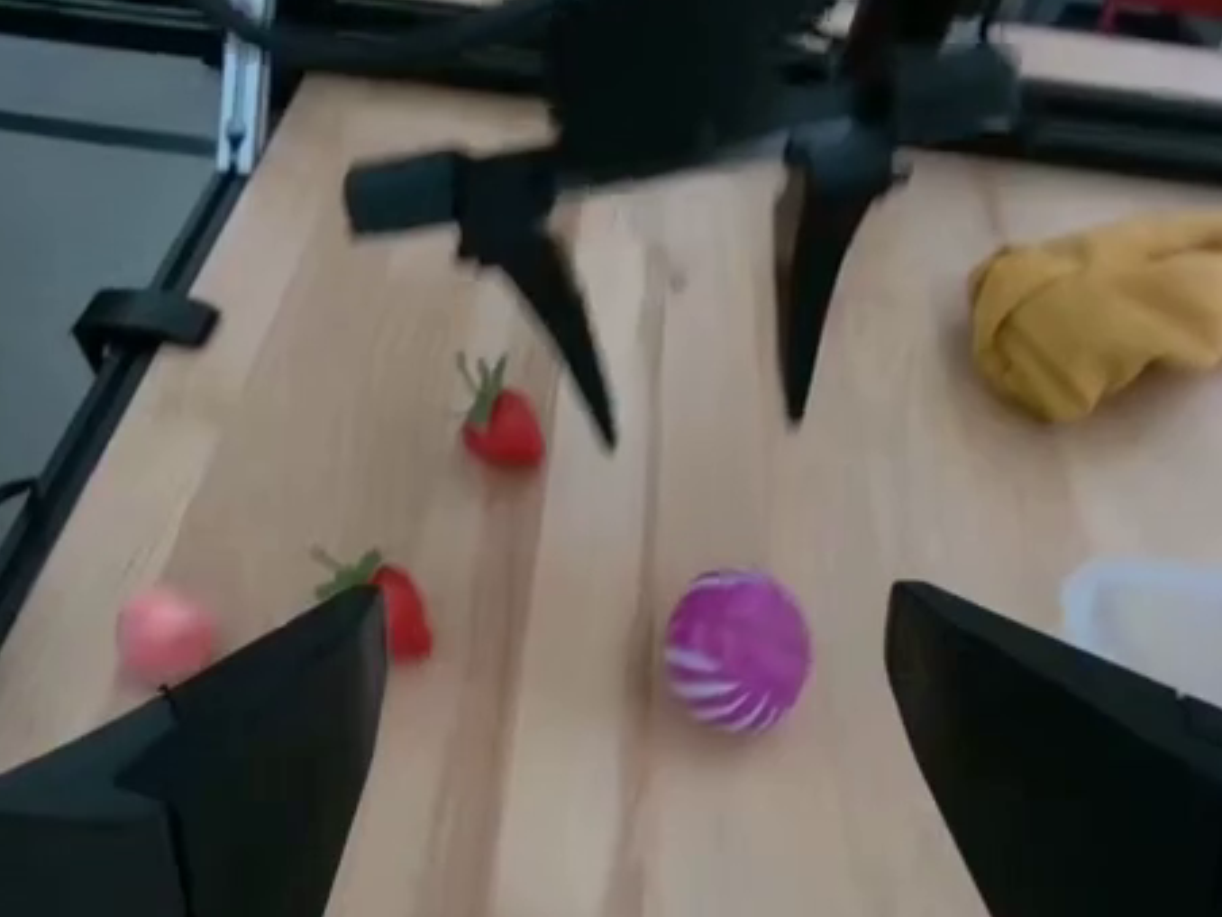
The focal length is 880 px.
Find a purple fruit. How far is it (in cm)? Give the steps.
Position in the image: (736, 626)
Edges: (738, 572), (738, 731)
Span in pixels = 731 - 572 = 159 px
Real span ≈ 5.2 cm
Distance from the camera = focal length * real span / span in pixels = 880 * 5.2 / 159 = 28.8 cm
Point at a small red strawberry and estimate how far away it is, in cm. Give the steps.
Position in the image: (501, 426)
Edges: (497, 366), (504, 466)
Span in pixels = sqrt((504 - 497)^2 + (466 - 366)^2) = 100 px
Real span ≈ 4.5 cm
Distance from the camera = focal length * real span / span in pixels = 880 * 4.5 / 100 = 39.6 cm
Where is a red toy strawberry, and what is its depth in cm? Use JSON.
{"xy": [412, 650], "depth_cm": 31.1}
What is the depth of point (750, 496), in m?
0.373
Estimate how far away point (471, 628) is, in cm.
32.6
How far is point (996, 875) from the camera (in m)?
0.084
